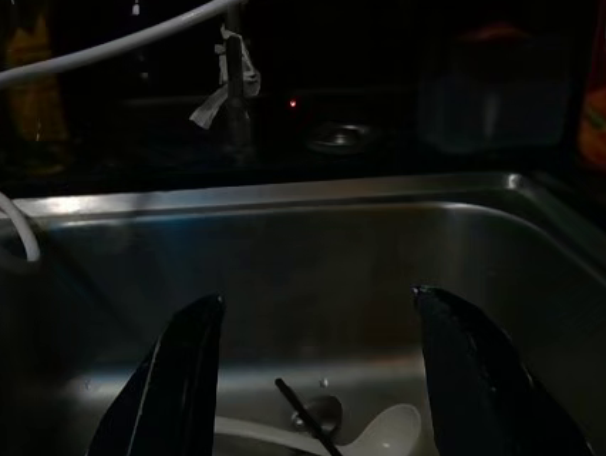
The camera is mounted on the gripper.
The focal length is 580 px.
The depth at the spot at x=585, y=247 is 46.6 cm.
The depth at the spot at x=46, y=374 is 56.5 cm.
From the viewpoint of this photo, the spot at x=22, y=93 is 54.5 cm away.
Along the camera's viewing axis, the spot at x=208, y=207 is 55.4 cm out.
Measured from the camera, the spot at x=16, y=365 is 53.6 cm away.
In camera coordinates, the spot at x=408, y=426 has a depth of 51.7 cm.
The depth at the spot at x=231, y=17 is 52.5 cm.
